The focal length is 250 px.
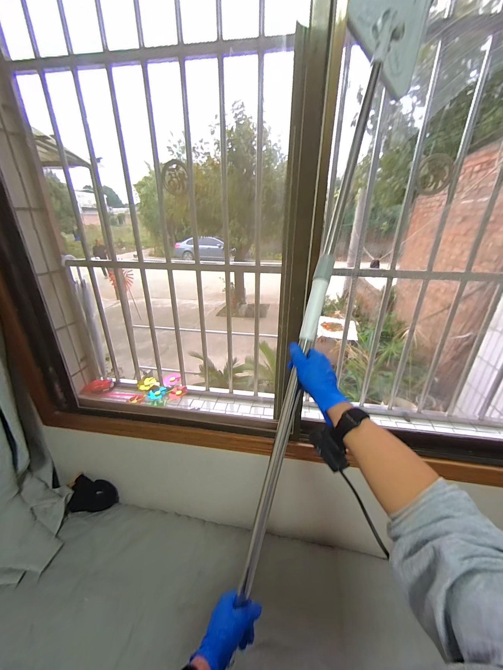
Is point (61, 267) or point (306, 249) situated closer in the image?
point (306, 249)

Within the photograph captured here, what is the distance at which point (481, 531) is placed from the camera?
0.247 meters

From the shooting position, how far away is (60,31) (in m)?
0.778

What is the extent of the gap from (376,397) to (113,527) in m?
2.117

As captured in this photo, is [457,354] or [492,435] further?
[457,354]

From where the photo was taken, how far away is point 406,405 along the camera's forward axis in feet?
7.500

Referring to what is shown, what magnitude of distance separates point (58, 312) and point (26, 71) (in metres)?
0.819

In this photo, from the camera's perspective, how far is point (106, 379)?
1.307m

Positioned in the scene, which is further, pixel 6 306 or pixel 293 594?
pixel 293 594

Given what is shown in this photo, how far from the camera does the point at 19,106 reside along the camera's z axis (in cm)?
89.3

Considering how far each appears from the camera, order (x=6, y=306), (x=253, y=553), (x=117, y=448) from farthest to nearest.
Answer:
(x=117, y=448) > (x=6, y=306) > (x=253, y=553)

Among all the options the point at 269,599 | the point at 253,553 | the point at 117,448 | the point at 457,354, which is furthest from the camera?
the point at 457,354

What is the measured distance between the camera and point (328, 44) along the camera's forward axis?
542 millimetres

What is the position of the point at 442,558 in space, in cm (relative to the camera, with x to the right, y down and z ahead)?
(17.9, 21.0, 23.7)

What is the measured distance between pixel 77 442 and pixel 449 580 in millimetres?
1565

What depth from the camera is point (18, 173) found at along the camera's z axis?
90.3 centimetres

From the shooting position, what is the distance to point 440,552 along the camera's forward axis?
241 mm

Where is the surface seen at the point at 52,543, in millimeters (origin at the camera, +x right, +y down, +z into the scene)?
(-840, 880, 1061)

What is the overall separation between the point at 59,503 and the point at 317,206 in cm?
161.1

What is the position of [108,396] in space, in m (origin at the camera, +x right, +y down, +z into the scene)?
(-0.710, 0.307, 1.253)

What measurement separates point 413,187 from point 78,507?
1.887 metres

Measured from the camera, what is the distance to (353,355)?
268.8 cm

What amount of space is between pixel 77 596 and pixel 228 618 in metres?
0.936
